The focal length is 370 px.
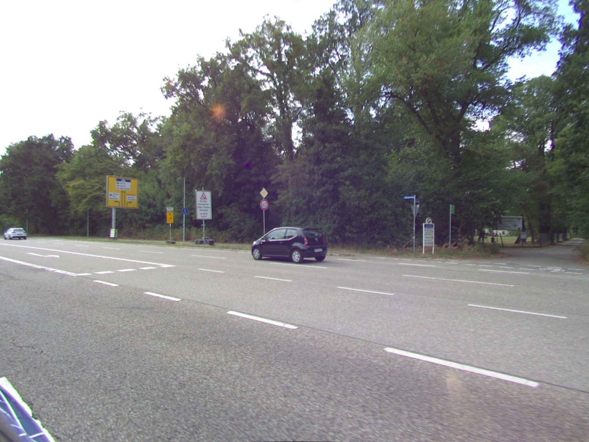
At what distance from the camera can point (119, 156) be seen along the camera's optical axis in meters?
61.5

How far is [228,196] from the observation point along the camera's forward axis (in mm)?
33440

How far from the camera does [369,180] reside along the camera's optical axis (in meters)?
23.9

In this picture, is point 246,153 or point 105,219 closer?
point 246,153

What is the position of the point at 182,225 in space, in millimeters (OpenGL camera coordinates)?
(-12964, -550, -42608)

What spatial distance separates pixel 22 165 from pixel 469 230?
73674 mm

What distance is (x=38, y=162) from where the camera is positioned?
6478 cm

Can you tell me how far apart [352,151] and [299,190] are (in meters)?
4.46

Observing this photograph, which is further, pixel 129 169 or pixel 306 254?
pixel 129 169

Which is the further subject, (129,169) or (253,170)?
(129,169)

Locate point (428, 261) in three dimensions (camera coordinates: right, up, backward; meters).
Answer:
(6.02, -1.75, -16.39)

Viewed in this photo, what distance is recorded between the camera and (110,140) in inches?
2206

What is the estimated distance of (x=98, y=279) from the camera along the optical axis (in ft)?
34.8

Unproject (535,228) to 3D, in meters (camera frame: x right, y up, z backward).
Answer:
(39.93, -1.16, -60.24)

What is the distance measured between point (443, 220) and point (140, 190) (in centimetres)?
3340

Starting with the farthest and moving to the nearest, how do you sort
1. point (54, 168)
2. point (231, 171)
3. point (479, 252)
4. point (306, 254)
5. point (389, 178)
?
1. point (54, 168)
2. point (231, 171)
3. point (389, 178)
4. point (479, 252)
5. point (306, 254)

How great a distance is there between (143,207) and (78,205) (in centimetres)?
1502

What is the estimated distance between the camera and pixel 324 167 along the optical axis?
22.8 metres

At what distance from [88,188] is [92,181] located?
1.31m

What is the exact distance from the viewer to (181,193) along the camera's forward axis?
4141cm

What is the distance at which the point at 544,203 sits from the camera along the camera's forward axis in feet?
184

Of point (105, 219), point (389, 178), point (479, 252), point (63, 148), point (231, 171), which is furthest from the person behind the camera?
point (63, 148)

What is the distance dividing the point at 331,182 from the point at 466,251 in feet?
30.0
